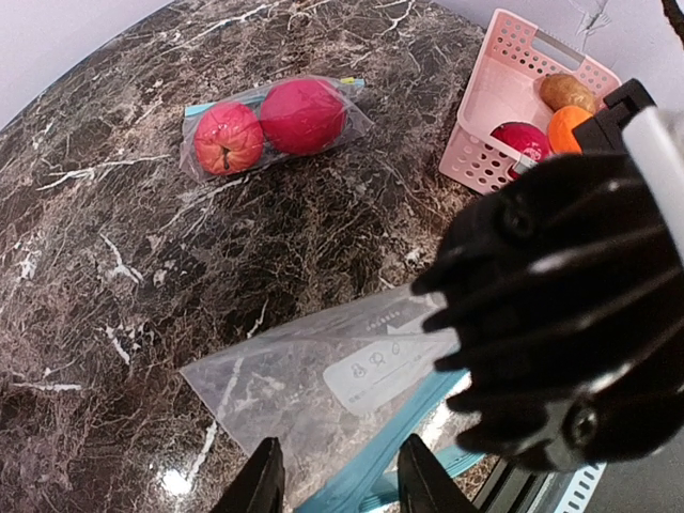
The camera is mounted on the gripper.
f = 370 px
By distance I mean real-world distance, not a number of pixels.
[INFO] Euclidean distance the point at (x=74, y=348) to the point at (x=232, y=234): 0.18 metres
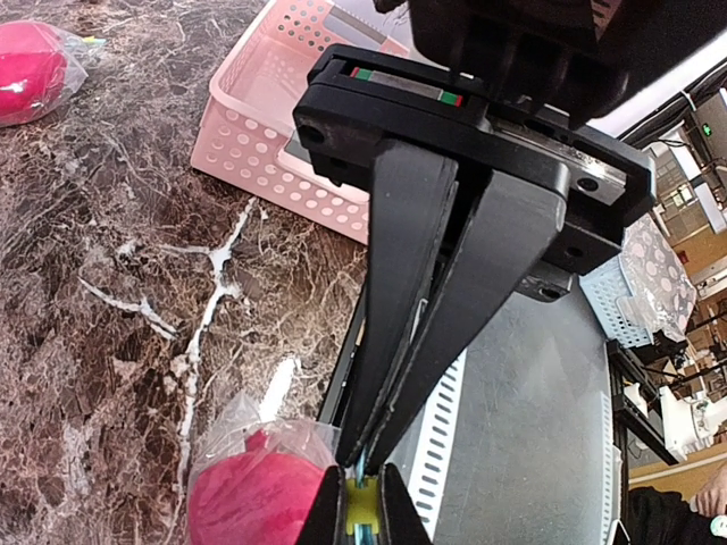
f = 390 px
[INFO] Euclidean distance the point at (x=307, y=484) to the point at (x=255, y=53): 0.42 metres
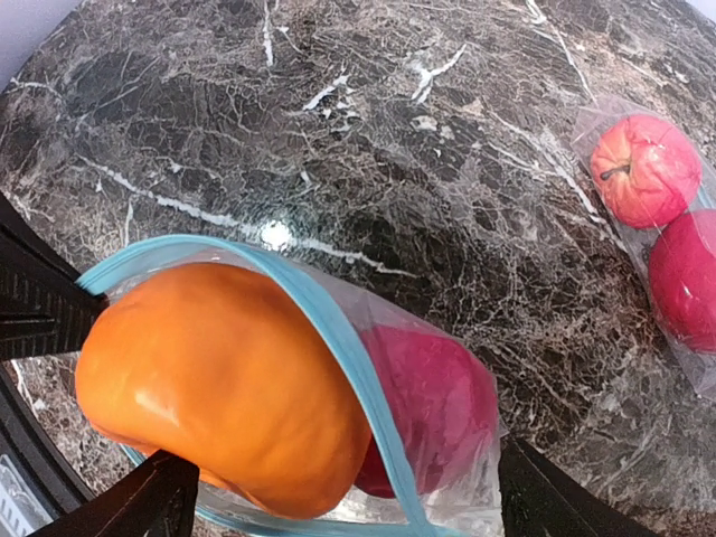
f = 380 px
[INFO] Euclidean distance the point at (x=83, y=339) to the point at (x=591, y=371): 0.23 metres
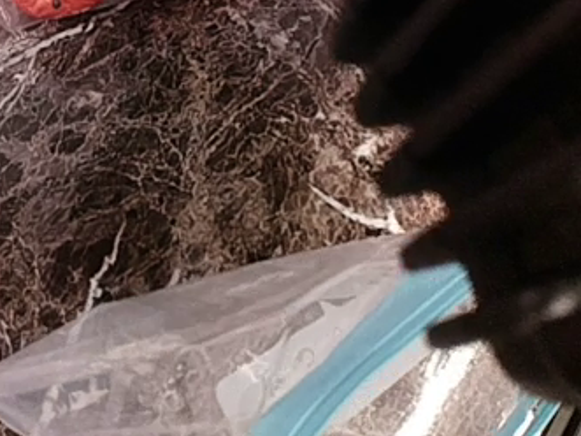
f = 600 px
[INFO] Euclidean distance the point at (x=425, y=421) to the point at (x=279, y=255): 0.11 metres
